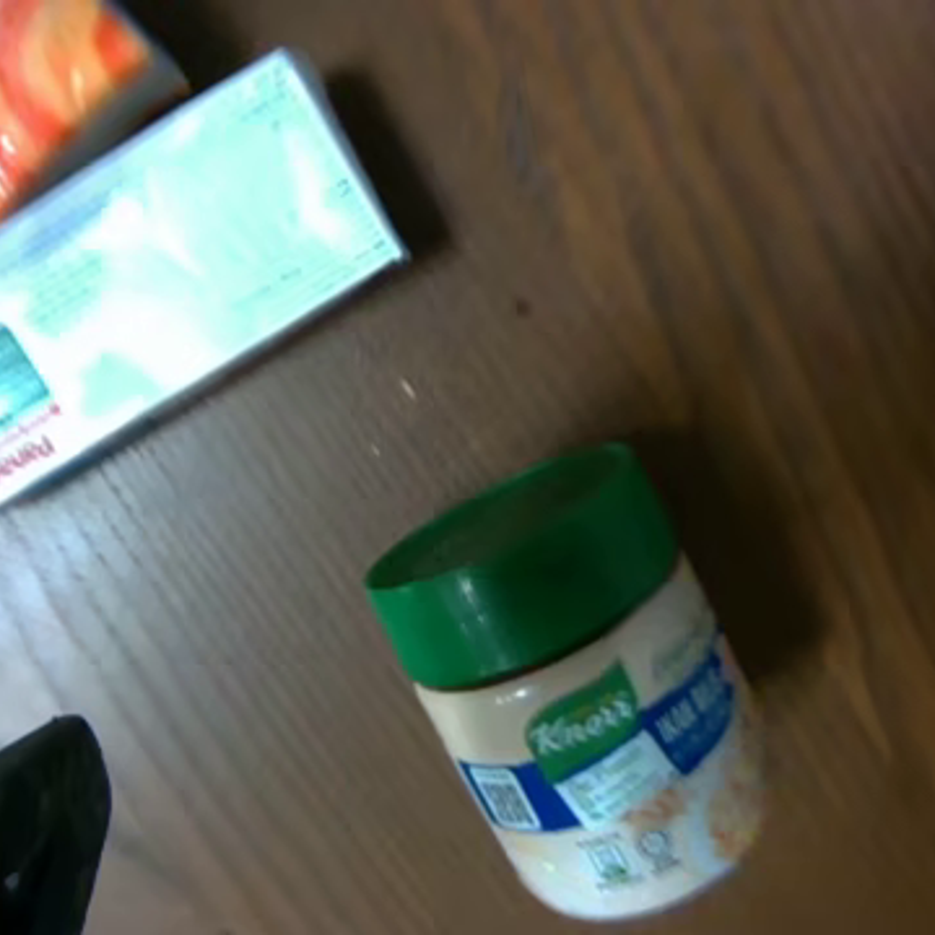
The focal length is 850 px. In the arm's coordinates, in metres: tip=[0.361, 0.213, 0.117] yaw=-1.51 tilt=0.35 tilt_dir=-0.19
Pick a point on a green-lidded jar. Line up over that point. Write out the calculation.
Green-lidded jar: pixel (570, 686)
Going straight down, the gripper lands at: (479, 627)
Offset right in the image ≈ 0.016 m
Offset up in the image ≈ -0.011 m
Image right, in the arm's axes = (cos(yaw), sin(yaw)) = (cos(-1.51), sin(-1.51)) = (0.061, -0.998)
Image up, in the arm's axes = (-sin(yaw), cos(yaw)) = (0.998, 0.061)
Move = offset right · image right + offset up · image up = 0.016 · (0.061, -0.998) + (-0.011) · (0.998, 0.061) = (-0.010, -0.017) m
Target = tip + move = (0.361, 0.213) + (-0.010, -0.017) = (0.351, 0.196) m
Distance to move = √((-0.010)² + (-0.017)²) = 0.01972 m
Already lined up (within 0.02 m)? 0.01972 < 0.02, so yes
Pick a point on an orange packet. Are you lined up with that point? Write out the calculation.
Orange packet: pixel (1, 81)
Going straight down, the gripper lands at: (479, 627)
Offset right in the image ≈ -0.097 m
Offset up in the image ≈ 0.106 m
Image right, in the arm's axes = (cos(yaw), sin(yaw)) = (cos(-1.51), sin(-1.51)) = (0.061, -0.998)
Image up, in the arm's axes = (-sin(yaw), cos(yaw)) = (0.998, 0.061)
Move = offset right · image right + offset up · image up = -0.097 · (0.061, -0.998) + 0.106 · (0.998, 0.061) = (0.100, 0.103) m
Target = tip + move = (0.361, 0.213) + (0.100, 0.103) = (0.461, 0.316) m
Distance to move = √(0.100² + 0.103²) = 0.144 m
Lined up (within 0.02 m)? 0.144 ≥ 0.02, so no
